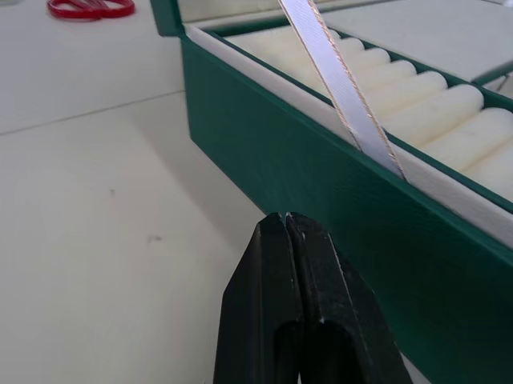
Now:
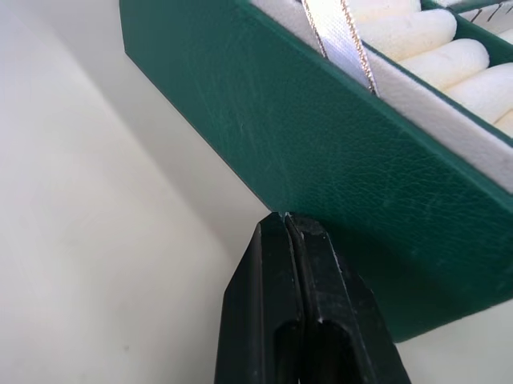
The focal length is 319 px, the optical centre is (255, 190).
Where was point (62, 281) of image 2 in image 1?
out of view
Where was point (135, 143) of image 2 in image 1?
hidden
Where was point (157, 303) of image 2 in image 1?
out of view
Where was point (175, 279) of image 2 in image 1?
out of view
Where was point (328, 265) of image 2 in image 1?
on the gripper
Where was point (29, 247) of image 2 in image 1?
out of view
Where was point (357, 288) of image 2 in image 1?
on the gripper
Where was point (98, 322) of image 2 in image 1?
out of view
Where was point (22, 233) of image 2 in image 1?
out of view
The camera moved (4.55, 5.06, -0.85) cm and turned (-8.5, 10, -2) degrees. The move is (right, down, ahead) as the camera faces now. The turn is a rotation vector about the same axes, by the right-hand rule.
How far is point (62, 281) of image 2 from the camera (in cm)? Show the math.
In image 1: out of view, so can't triangulate
Estimated depth ≈ 8.7 cm
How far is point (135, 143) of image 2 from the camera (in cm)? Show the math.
In image 1: hidden, so can't triangulate
Estimated depth ≈ 12.0 cm
